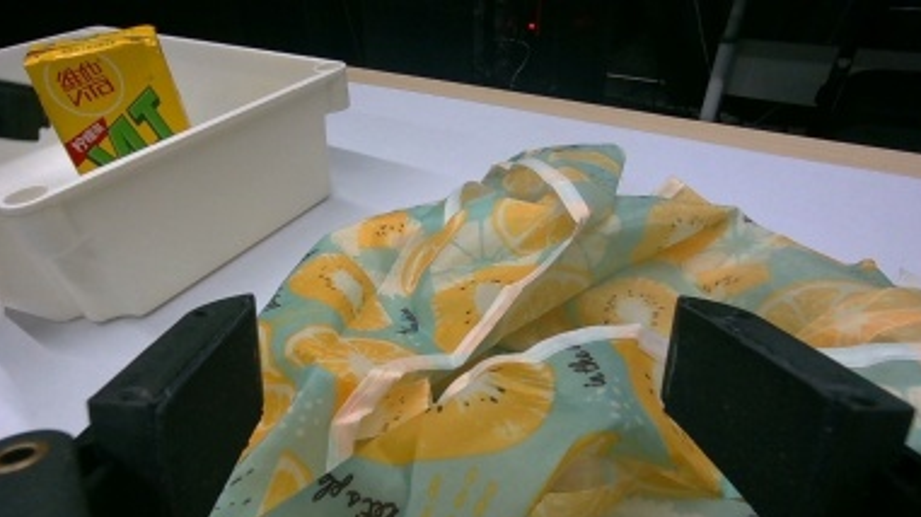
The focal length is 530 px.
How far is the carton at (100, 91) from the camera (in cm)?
26.9
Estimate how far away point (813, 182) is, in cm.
32.2
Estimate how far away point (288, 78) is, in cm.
33.5
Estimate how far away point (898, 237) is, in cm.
27.5
